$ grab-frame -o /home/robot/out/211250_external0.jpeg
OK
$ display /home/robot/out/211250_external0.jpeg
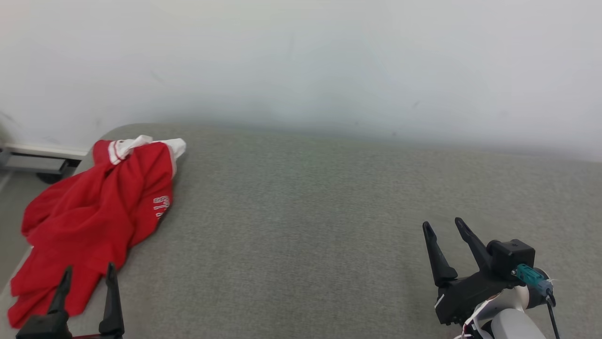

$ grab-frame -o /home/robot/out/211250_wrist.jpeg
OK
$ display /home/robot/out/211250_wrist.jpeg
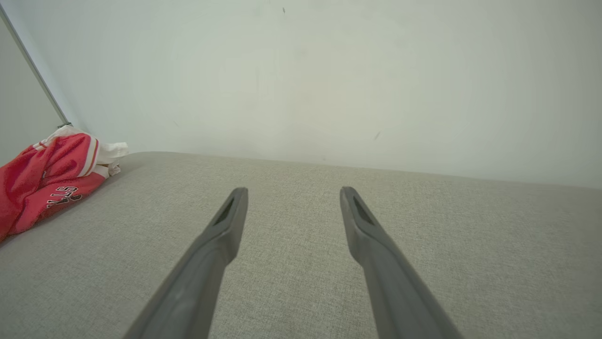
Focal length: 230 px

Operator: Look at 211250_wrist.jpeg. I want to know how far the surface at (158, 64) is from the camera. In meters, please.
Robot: ~0.568 m
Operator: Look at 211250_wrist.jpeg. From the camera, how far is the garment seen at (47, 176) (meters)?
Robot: ~0.329 m
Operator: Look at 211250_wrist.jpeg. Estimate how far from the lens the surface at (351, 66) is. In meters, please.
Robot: ~0.422 m
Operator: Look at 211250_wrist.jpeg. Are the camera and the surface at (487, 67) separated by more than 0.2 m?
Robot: Yes
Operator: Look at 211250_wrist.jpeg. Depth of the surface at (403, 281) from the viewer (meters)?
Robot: ~0.063 m
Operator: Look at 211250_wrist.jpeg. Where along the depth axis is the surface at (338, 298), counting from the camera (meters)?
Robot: ~0.182 m
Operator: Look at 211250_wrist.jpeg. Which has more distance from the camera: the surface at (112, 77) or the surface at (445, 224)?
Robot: The surface at (112, 77)
